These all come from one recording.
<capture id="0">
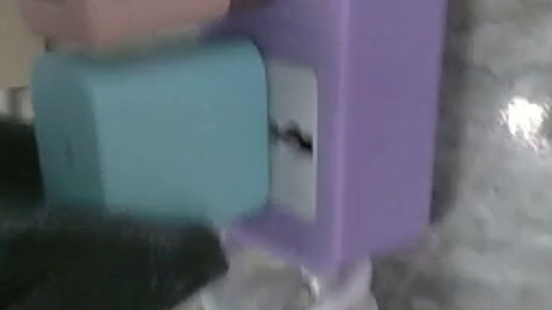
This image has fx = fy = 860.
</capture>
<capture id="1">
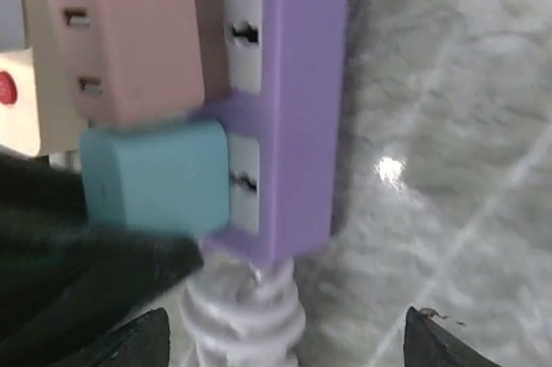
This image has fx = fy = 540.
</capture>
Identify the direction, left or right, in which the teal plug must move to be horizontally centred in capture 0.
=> right
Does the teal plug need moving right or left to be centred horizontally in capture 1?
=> right
